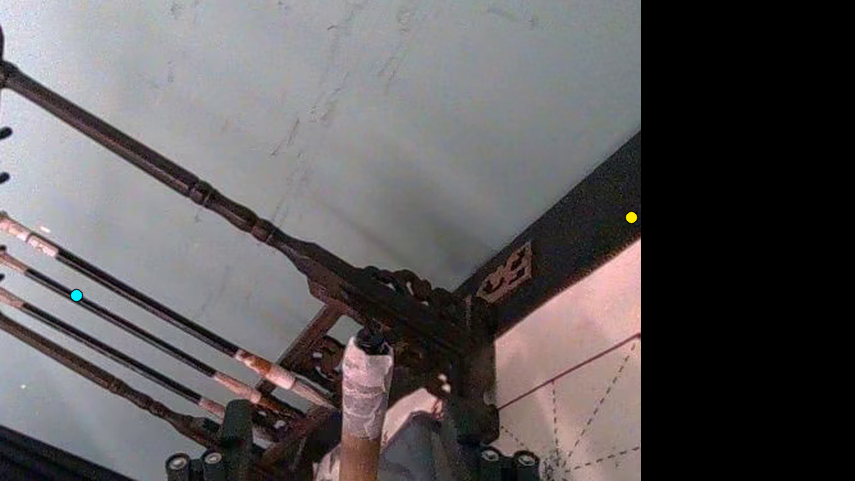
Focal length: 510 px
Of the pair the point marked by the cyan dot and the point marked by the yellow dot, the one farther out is the point marked by the cyan dot.
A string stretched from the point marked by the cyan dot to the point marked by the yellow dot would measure 358 mm.
